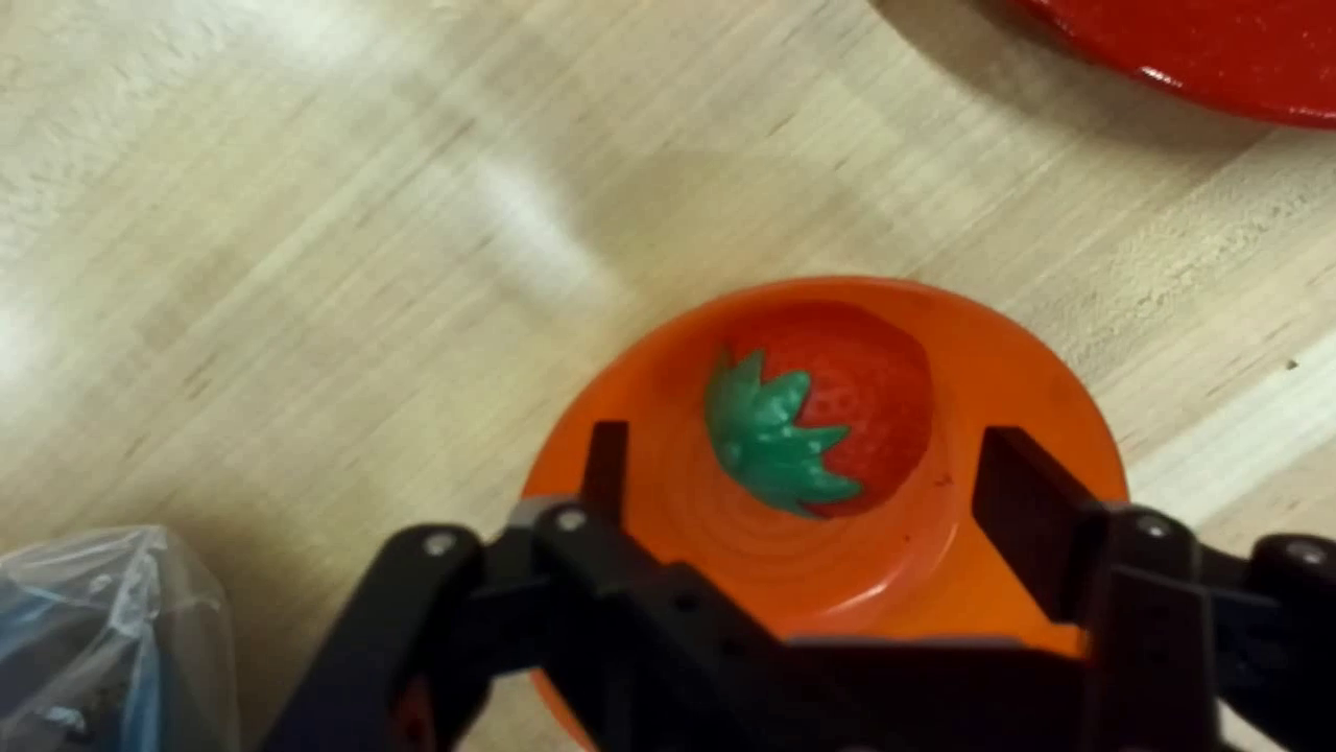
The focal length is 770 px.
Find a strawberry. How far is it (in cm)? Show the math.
Location: (818, 395)
Opposite edges: (706, 409), (932, 409)
Apparent span = 932 - 706 = 226 px
Physical span ≈ 4.8 cm
Distance from the camera = focal length · physical span / apparent span = 770 · 4.8 / 226 = 16.4 cm
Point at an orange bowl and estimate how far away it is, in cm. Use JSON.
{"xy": [892, 572], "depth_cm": 19.4}
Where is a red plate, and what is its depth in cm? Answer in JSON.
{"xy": [1236, 53], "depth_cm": 14.0}
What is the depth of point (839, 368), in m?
0.157
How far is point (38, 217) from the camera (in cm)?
16.7
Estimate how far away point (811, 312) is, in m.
0.163
